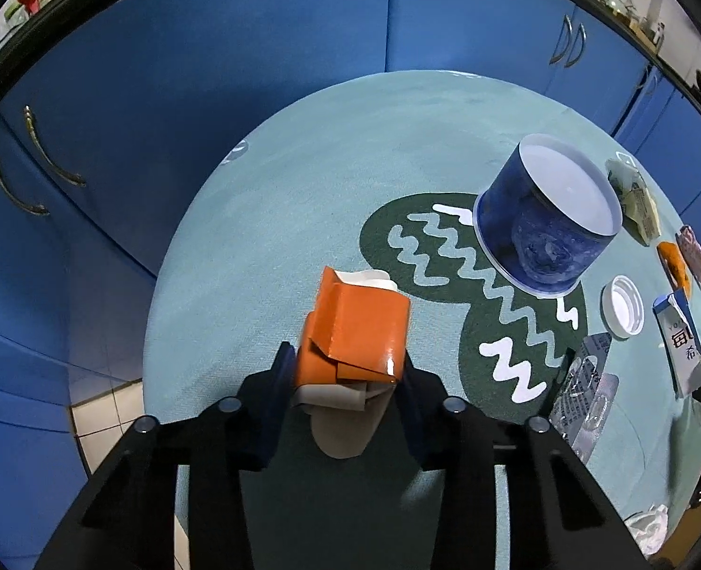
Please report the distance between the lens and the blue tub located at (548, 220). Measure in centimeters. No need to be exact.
11 cm from the camera.

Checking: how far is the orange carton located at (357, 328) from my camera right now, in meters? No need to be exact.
About 0.10 m from the camera.

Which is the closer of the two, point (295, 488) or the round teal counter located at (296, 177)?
Point (295, 488) is nearer the lens.

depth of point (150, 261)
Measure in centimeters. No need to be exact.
Approximately 34 cm.

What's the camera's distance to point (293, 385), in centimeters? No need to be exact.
Around 10 cm.

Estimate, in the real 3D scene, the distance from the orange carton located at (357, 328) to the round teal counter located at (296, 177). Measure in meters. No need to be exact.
They're about 0.12 m apart.

